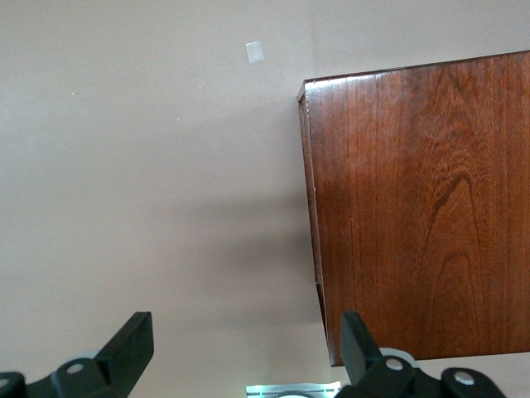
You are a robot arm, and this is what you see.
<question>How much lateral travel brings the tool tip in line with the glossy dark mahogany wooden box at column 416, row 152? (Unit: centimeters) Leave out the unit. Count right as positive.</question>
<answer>+16.6</answer>
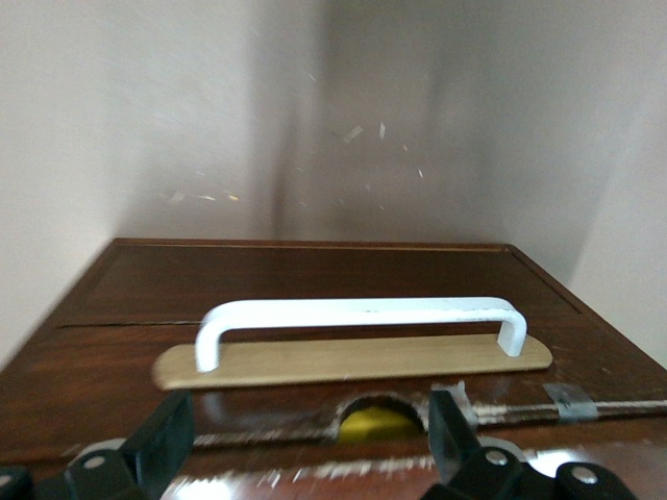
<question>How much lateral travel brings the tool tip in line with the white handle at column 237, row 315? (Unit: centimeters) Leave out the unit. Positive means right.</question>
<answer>-3.5</answer>
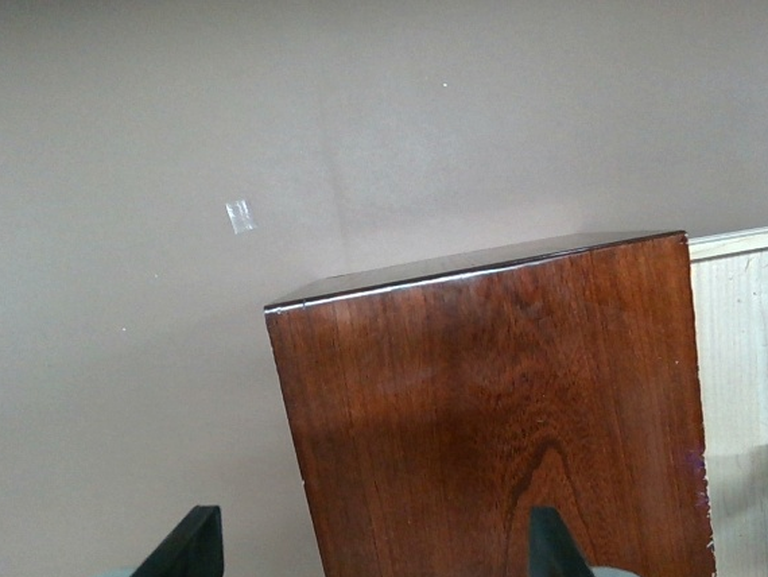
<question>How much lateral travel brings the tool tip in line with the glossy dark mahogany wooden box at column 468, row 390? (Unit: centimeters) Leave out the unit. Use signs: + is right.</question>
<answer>+4.7</answer>
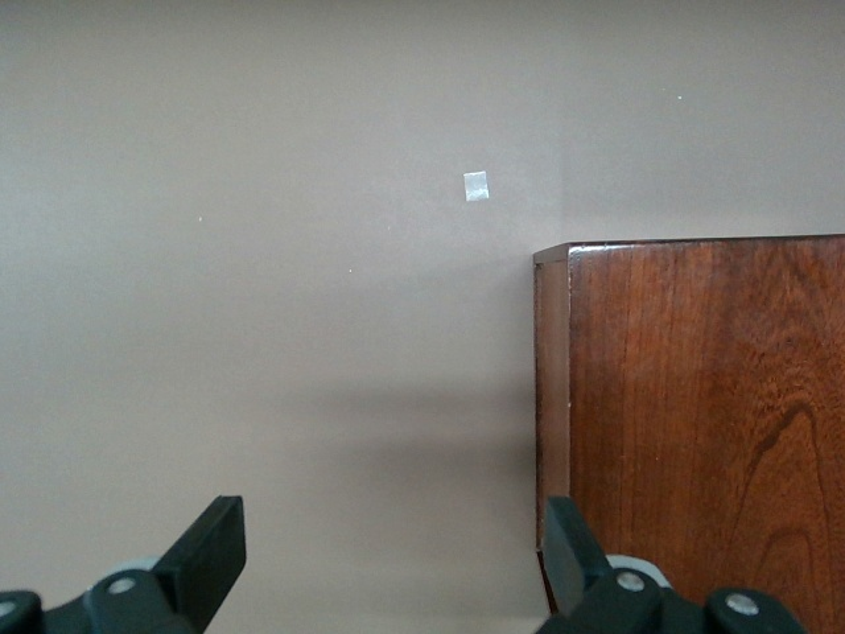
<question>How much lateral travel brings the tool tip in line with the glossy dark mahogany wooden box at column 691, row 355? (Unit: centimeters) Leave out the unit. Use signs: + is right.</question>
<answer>+19.1</answer>
